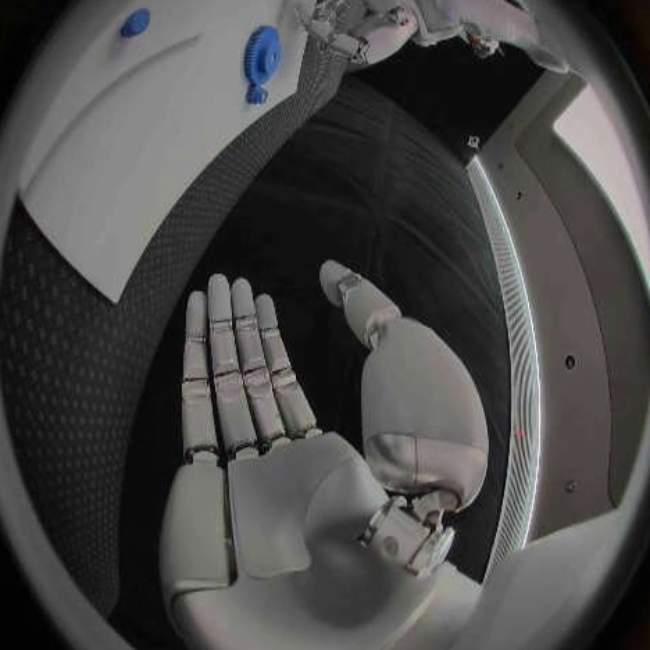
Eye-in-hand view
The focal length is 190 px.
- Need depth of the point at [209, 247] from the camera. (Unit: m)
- 0.251 m
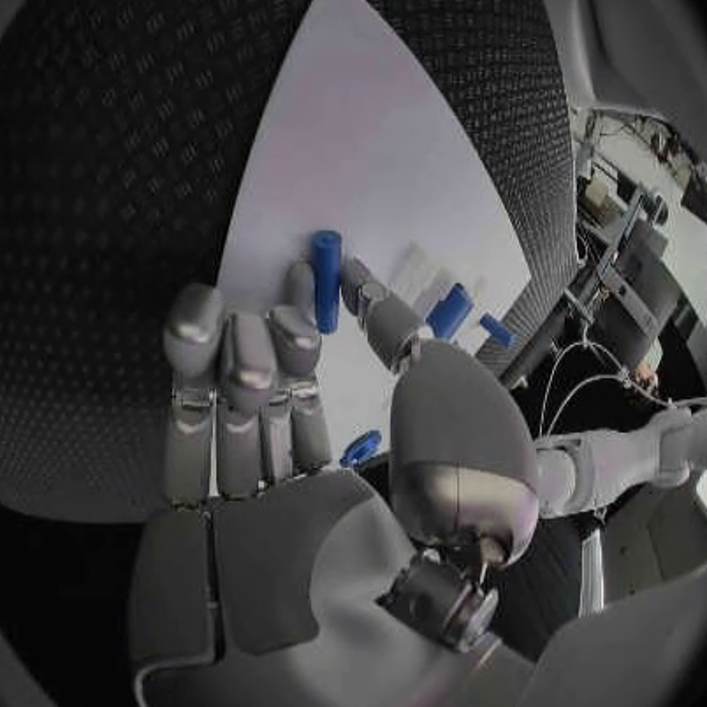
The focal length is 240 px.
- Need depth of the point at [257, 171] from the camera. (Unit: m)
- 0.080 m
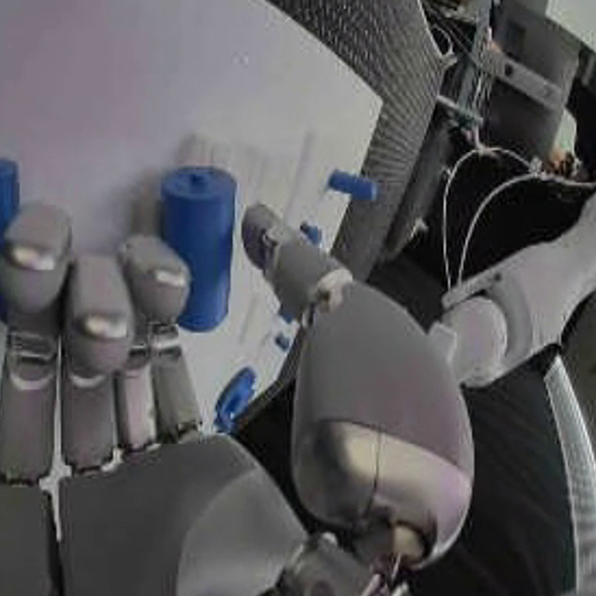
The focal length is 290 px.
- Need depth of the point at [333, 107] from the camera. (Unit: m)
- 0.234 m
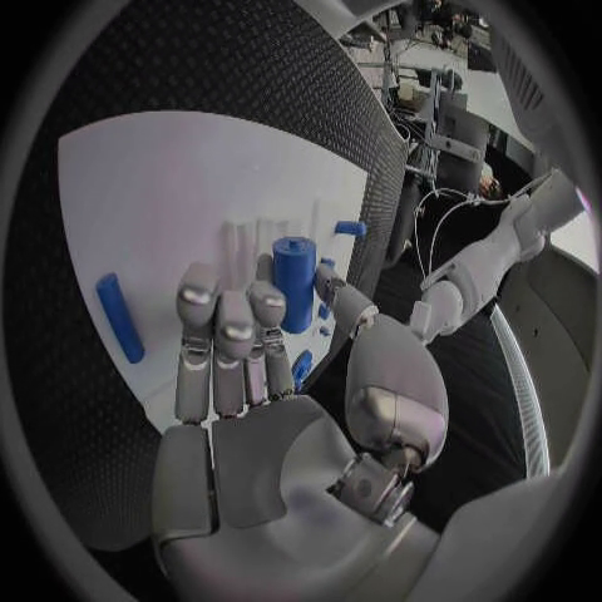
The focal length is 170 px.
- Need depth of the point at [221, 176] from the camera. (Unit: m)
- 0.105 m
